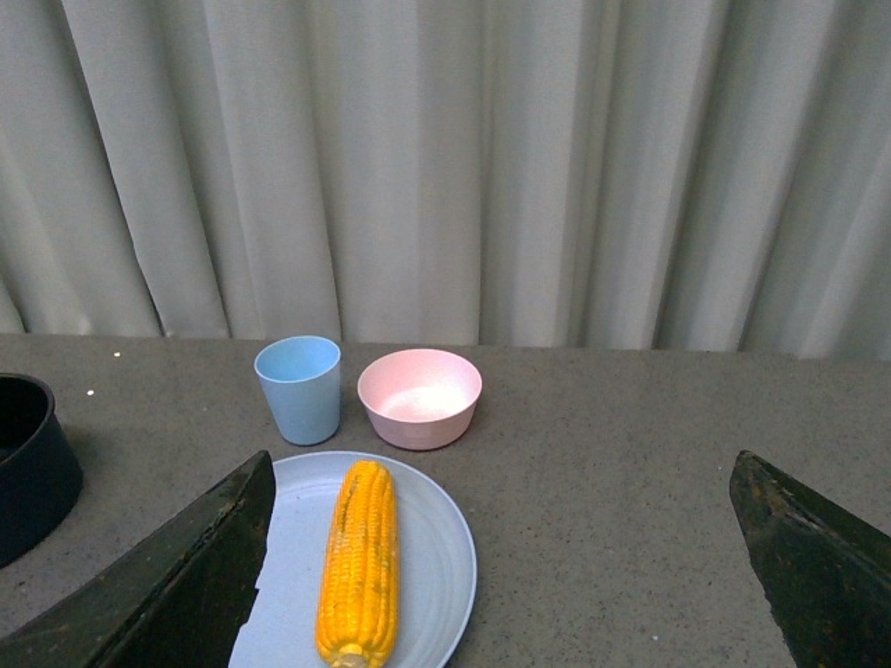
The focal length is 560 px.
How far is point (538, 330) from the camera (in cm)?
68.9
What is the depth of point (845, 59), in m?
0.54
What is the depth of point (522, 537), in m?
0.43
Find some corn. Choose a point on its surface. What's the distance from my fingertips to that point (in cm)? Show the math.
Where the fingertips would meet: at (489, 465), depth ≈ 10.0 cm
Corn: at (357, 619), depth ≈ 32.2 cm
Forward = object depth - fingertip depth = 32.2 - 10.0 = 22.2 cm
Right of the fingertips ≈ -6.0 cm
Down from the fingertips ≈ 14.1 cm
Total distance = √(forward² + right² + down²) = √(22.2² + (-6.0)² + 14.1²) = 27.0 cm
